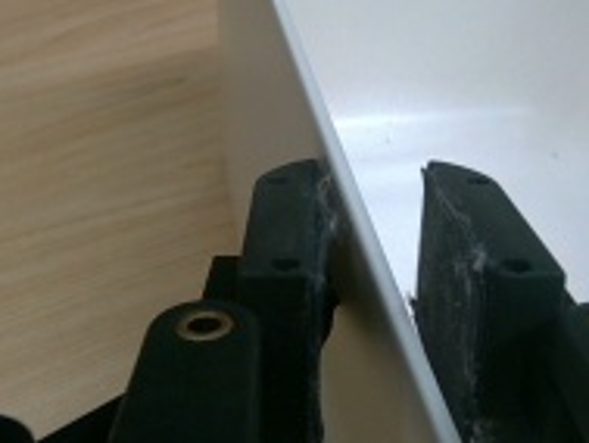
Please report the distance between the lens and point (76, 32). Give it in centimetres.
=> 35.6 cm
Quick one: depth of point (515, 288) (centimetres)?
=> 7.6 cm
Depth reading at point (148, 110) (centimetres)?
=> 31.9 cm
Measure how far point (475, 38) and point (172, 157) are from each other. Give it in centimetres.
=> 14.6 cm
Range to point (475, 38) (centimetres)?
=> 30.4 cm
